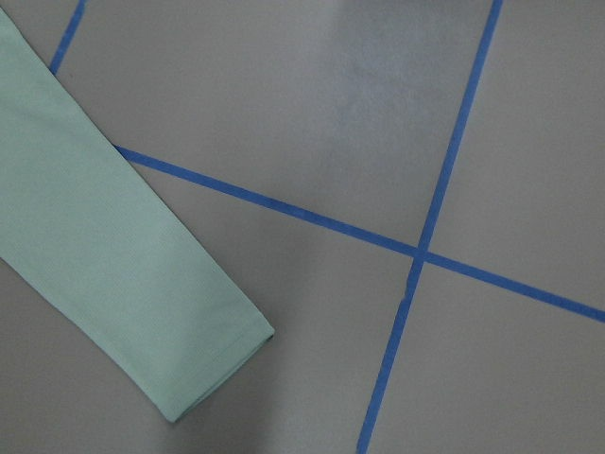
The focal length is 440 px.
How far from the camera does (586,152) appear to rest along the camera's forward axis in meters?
0.422

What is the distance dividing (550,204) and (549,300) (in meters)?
0.090

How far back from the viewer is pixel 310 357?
0.395 meters

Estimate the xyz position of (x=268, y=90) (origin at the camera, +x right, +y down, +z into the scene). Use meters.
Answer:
(-0.034, -0.133, 0.431)

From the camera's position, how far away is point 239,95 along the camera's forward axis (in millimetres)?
430

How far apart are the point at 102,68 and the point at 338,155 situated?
251 millimetres

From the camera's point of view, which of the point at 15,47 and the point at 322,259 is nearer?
the point at 322,259

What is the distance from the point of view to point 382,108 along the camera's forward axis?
1.404ft

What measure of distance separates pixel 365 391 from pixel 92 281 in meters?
0.269

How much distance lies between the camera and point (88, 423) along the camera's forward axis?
387mm

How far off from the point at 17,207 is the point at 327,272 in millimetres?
300

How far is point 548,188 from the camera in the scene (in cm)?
41.7

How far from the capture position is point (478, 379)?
1.288 feet

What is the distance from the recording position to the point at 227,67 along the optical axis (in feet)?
1.424

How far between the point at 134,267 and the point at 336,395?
0.218 metres

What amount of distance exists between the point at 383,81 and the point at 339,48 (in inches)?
2.17

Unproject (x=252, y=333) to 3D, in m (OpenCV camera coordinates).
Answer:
(-0.046, 0.098, 0.396)

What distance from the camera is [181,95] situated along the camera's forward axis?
16.93 inches

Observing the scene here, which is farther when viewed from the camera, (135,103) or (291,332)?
(135,103)

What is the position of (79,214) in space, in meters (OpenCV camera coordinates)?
(-0.212, -0.011, 0.413)
